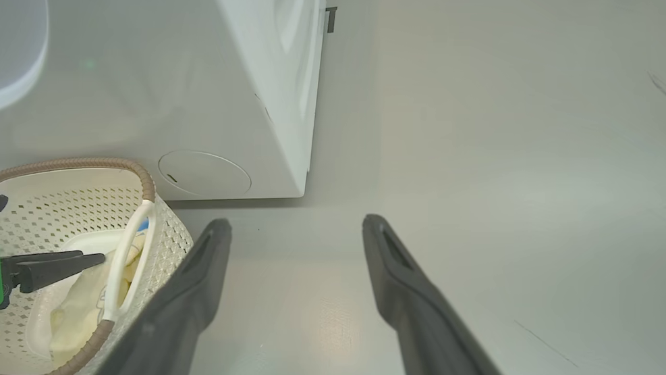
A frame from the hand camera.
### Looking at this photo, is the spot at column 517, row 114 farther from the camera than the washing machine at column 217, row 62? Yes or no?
yes

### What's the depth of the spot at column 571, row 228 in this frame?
14.7 inches

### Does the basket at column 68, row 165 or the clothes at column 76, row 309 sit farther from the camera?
the basket

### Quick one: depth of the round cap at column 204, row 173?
14.5 inches

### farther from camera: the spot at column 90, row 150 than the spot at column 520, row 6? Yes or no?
no

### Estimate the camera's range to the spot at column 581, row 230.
14.6 inches

